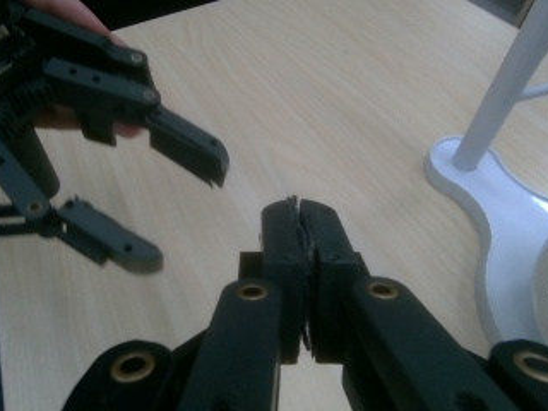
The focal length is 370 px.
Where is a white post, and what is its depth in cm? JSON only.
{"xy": [480, 136], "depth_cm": 27.6}
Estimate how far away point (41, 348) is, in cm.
24.7
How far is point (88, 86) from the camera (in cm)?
15.9
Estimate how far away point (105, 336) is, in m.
0.250
